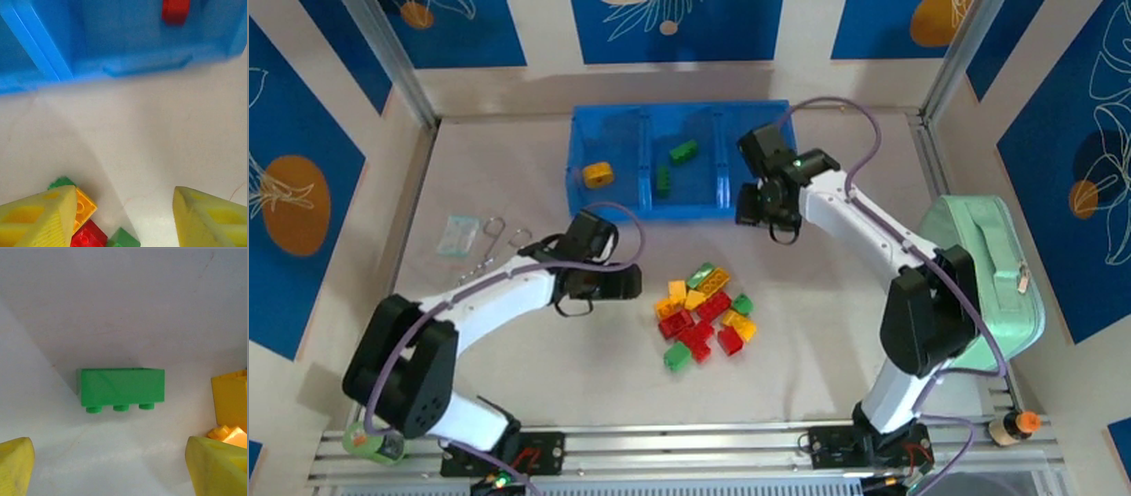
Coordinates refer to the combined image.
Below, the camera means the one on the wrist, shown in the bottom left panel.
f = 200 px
- How do I reposition the tool tip sideways and up or down so it's aimed at the single green brick located at <121, 387>?
- Right by 0.3 in / up by 0.7 in
- Estimate how much forward motion is left before the fingertips draw even with the single green brick located at <121, 387>.
- 1.0 in
